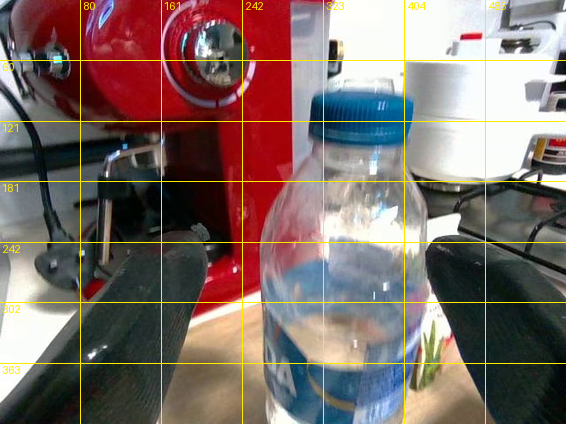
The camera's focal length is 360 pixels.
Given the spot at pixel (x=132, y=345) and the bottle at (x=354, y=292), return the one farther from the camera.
The bottle at (x=354, y=292) lies farther out.

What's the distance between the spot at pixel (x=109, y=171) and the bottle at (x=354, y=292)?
The distance is about 233 millimeters.

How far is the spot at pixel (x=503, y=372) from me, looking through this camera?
That's 70 millimeters.

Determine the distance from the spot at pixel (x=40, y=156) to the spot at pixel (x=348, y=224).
Approximately 287 millimeters.

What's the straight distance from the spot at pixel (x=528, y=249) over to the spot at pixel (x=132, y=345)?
That's roughly 439 millimeters.

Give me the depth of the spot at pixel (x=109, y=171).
Estimated at 275 millimeters.

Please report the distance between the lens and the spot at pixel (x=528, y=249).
392 millimeters from the camera.

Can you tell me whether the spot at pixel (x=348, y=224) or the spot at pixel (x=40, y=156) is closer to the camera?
The spot at pixel (x=348, y=224) is closer to the camera.

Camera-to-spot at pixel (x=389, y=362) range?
The camera is 125 millimeters from the spot at pixel (x=389, y=362).

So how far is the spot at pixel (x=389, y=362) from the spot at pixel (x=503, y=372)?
It comes to 59 millimeters.

